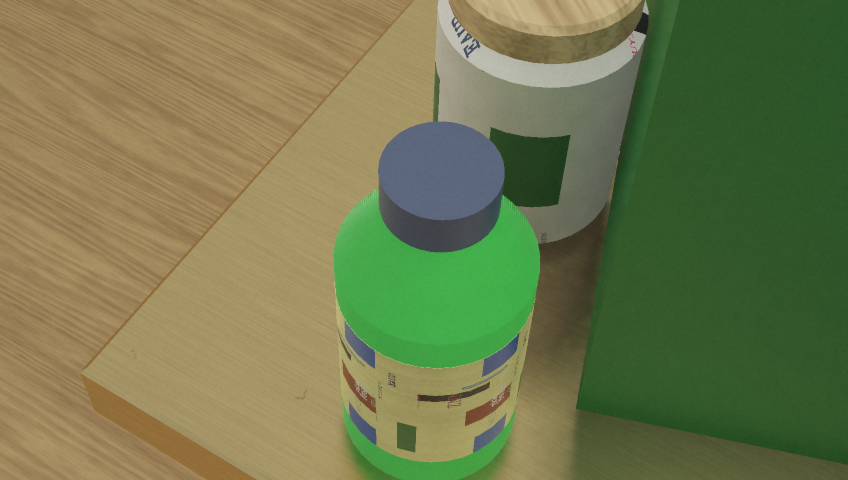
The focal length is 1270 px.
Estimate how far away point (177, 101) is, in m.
1.676
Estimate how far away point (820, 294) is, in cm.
32.1
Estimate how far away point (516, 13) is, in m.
0.350
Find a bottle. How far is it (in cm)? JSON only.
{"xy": [434, 306], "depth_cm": 30.9}
